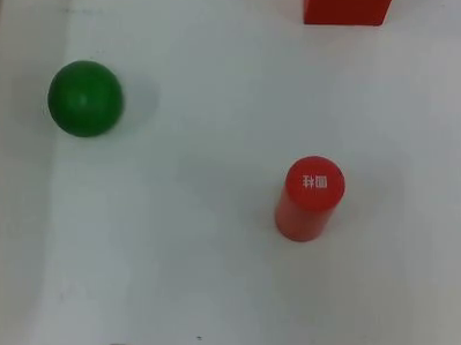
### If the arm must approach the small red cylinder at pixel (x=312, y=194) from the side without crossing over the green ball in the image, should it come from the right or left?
right

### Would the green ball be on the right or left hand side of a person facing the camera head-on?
right

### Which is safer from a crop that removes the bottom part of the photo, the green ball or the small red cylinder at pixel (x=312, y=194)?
the green ball

